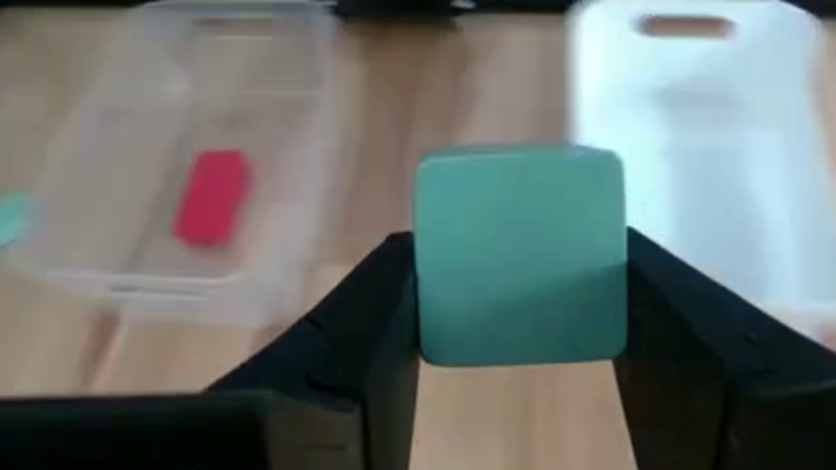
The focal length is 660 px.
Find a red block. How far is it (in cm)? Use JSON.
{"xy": [217, 186], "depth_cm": 42.3}
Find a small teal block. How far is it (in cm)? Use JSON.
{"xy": [521, 206], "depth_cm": 9.4}
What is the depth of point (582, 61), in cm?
37.9
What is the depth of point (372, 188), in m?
0.432
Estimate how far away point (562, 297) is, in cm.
9.4
